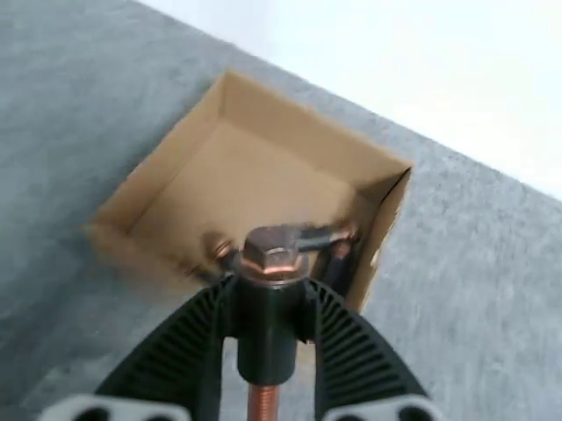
**How far away does the open cardboard box at (167, 167) sit from the point where this was shot? Reply in plain English.**
The depth of the open cardboard box at (167, 167) is 273 millimetres.

**Quick one: depth of the spot at (390, 164)? Reply in plain English.**
From the lens, the spot at (390, 164) is about 290 millimetres away.

**distance camera the spot at (508, 77)
Reply in plain English.**
The spot at (508, 77) appears at a camera distance of 306 millimetres.

**What distance is the spot at (183, 161) from the camera at? Reply in plain English.**
Measured from the camera, the spot at (183, 161) is 294 millimetres away.

**What's the spatial distance between the spot at (254, 140) and the spot at (508, 77)? Reply in plain English.**
The actual distance between the spot at (254, 140) and the spot at (508, 77) is close to 205 millimetres.

**From the camera's point of view, is the spot at (180, 227) or the spot at (254, 140) farther away? Reply in plain English.**
Between the spot at (180, 227) and the spot at (254, 140), the one that lies farther from the camera is the spot at (254, 140).

**How far is the spot at (183, 75) from me, looking through this camera? Reply in plain English.**
The z-distance from the camera to the spot at (183, 75) is 353 millimetres.

